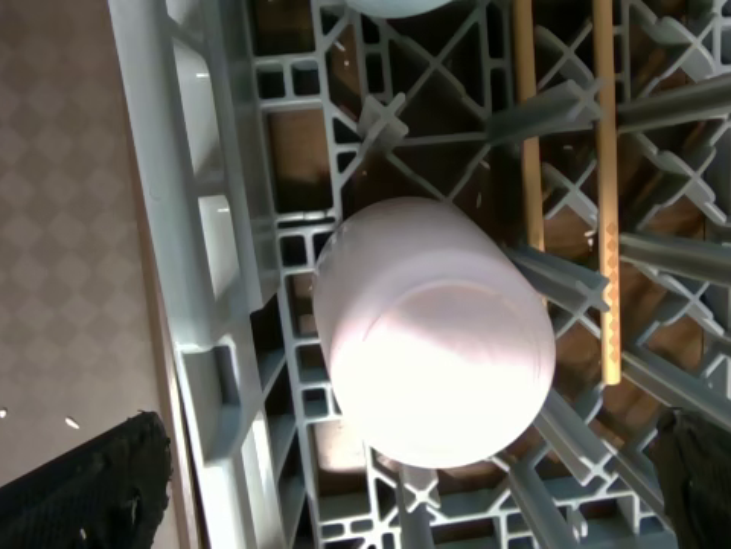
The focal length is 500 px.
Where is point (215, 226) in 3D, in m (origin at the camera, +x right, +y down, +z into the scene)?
(-0.046, -0.015, 0.158)

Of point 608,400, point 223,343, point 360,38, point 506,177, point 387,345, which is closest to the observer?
point 387,345

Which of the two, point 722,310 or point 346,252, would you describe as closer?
point 346,252

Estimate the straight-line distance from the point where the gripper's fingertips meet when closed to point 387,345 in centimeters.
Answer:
2.8

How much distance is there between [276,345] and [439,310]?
117 mm

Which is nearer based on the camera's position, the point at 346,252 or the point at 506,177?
the point at 346,252

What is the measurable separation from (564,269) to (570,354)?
0.100 m

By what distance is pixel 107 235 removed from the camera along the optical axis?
0.714ft

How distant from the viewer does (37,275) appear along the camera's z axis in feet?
0.721

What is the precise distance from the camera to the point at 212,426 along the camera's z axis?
0.454 ft

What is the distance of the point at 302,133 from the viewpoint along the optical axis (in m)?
0.212

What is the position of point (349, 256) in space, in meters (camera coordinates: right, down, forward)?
(-0.004, -0.005, 0.140)

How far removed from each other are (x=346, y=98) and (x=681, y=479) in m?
0.174

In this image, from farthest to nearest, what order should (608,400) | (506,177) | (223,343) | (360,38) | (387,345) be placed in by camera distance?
(608,400) > (506,177) > (360,38) > (223,343) > (387,345)

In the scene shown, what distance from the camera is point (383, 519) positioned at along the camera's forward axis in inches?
8.99

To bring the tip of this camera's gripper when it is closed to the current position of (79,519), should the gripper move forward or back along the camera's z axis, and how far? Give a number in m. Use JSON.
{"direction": "back", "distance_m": 0.021}

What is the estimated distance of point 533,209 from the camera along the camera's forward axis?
19.6 centimetres

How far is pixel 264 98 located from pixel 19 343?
151mm

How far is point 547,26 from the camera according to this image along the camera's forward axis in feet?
0.645

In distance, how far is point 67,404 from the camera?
0.754 ft

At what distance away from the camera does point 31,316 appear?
22.3 centimetres

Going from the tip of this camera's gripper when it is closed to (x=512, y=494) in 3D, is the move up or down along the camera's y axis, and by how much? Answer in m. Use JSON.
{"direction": "down", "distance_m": 0.065}

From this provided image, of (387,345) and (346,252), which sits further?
(346,252)

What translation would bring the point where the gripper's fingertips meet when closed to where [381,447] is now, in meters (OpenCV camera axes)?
(-0.002, 0.008, 0.028)

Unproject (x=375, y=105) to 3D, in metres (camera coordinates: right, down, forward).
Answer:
(0.003, -0.042, 0.124)

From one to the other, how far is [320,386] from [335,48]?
140mm
